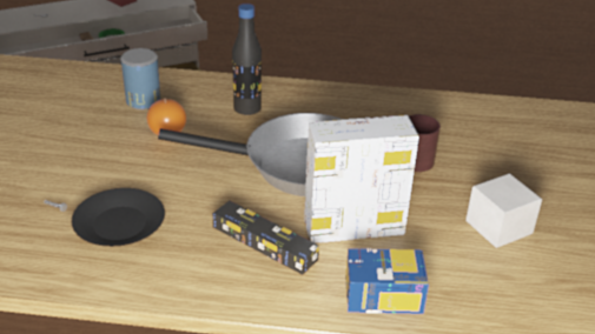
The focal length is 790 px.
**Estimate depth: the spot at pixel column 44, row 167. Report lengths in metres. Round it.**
1.5 meters.

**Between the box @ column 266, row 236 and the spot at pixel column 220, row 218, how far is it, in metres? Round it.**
0.1 meters.

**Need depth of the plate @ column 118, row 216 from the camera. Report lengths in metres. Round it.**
1.4 meters.

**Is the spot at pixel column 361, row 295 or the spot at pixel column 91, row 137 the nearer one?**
The spot at pixel column 361, row 295.

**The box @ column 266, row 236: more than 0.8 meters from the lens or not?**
Yep.

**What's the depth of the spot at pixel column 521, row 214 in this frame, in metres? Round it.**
1.3 meters.

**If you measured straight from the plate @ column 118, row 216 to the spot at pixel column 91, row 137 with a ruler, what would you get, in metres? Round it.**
0.3 meters.

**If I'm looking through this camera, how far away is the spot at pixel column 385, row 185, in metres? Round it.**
1.3 meters.

